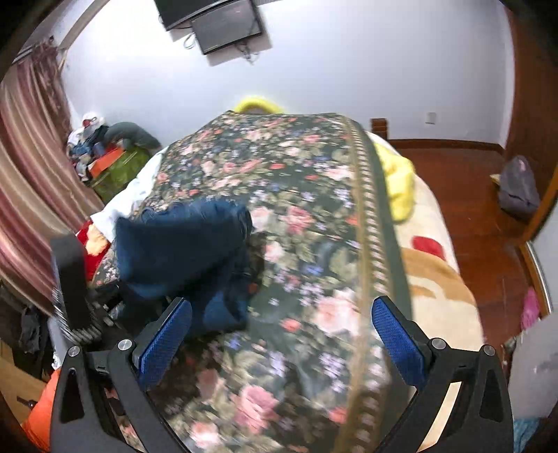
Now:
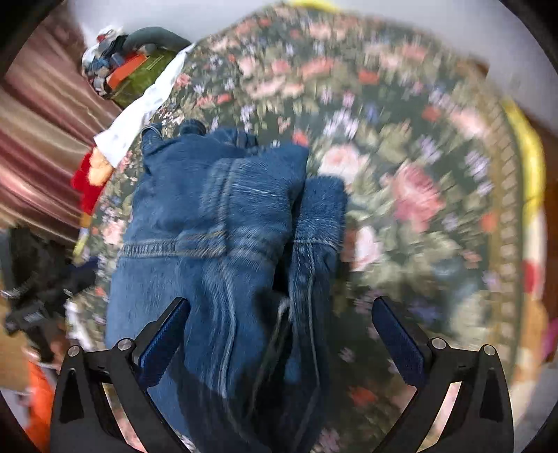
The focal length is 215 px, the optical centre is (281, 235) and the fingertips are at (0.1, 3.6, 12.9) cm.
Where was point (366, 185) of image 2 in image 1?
[272, 222]
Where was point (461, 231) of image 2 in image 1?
[330, 228]
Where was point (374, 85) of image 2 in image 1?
[281, 168]
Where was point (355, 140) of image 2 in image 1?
[265, 203]
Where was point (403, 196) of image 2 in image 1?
[292, 222]
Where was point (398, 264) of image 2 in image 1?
[292, 253]
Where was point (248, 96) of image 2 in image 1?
[209, 189]
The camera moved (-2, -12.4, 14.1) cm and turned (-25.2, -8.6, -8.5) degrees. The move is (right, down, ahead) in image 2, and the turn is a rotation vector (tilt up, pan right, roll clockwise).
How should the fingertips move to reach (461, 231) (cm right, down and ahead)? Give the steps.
Same point in image 1: (330, 228)
Lens distortion: large, but it mostly cancels out here
Without the rotation = (330, 228) rotated by (25.2, 8.6, 8.5) degrees = (382, 134)
Shift in y = 134 − 231 = -97 px
Pixels from centre = 134 − 235 = -101 px
Depth = (focal length × move down − pixels from centre × move ahead) ÷ shift = (215 × (-12.4) − (-101) × 14.1) ÷ (-97) = (-2666 − (-1424.1)) ÷ (-97) = -1241.9 ÷ (-97) = 12.8 cm
Right of the camera ≈ 14.7 cm
Down from the camera ≈ -0.3 cm
Offset = (right, down, depth) − fingertips = (14.7, -0.3, 12.8) − (0.1, 3.6, 12.9) = (14.6, -3.9, -0.1) cm
Between the fingers? no
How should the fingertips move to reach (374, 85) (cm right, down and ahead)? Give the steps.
Same point in image 1: (281, 168)
Lens distortion: too large to triangulate
Depth by eye ≈ 18.4 cm
Right of the camera ≈ 10.7 cm
Down from the camera ≈ -17.2 cm
Offset = (right, down, depth) − fingertips = (10.7, -17.2, 18.4) − (0.1, 3.6, 12.9) = (10.6, -20.8, 5.5) cm
Between the fingers? no
